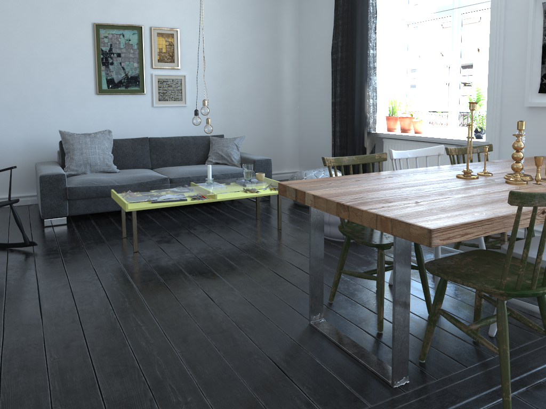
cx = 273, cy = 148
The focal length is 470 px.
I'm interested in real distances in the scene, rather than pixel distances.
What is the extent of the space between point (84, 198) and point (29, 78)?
167 cm

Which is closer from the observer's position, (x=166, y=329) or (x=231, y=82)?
(x=166, y=329)

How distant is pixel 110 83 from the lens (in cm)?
551

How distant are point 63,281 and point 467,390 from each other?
2372 mm

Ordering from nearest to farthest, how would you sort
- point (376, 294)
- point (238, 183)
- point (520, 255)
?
point (520, 255), point (376, 294), point (238, 183)

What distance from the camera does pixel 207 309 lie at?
101 inches

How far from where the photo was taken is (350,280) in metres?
2.95

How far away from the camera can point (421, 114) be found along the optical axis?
5362 millimetres

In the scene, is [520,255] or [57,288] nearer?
[520,255]

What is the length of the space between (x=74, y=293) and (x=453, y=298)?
2206 mm

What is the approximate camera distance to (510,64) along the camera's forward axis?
12.6 feet

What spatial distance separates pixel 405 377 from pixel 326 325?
538mm

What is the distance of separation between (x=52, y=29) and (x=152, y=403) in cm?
455

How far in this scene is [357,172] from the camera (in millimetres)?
5422

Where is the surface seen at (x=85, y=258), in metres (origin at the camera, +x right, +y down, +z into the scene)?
(-1.37, 0.80, 3.42)

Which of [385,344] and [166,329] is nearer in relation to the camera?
[385,344]

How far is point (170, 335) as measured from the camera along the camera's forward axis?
7.47 ft

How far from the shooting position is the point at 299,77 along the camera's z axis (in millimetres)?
6694

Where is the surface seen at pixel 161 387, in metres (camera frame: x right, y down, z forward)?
(-0.44, 0.95, 1.87)

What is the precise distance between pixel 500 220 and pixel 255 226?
2785mm

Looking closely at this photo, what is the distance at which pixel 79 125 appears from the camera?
17.7 ft

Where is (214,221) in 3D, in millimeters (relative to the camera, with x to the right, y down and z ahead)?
(-554, 689, 4412)

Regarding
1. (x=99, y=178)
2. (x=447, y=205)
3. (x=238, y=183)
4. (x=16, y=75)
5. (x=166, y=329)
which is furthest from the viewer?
(x=238, y=183)
